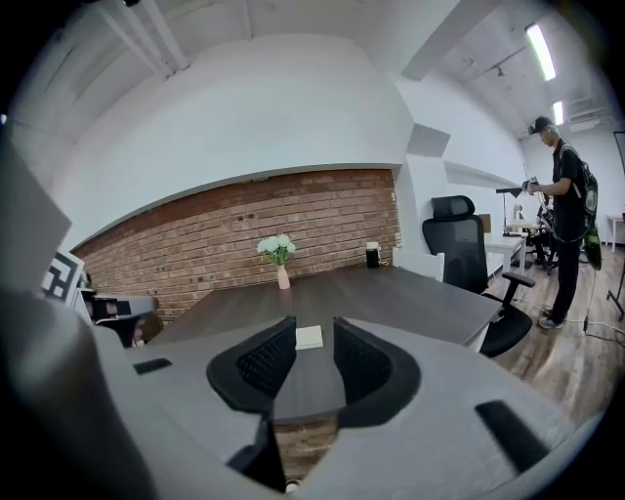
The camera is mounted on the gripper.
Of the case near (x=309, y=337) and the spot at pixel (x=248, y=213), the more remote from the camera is the spot at pixel (x=248, y=213).
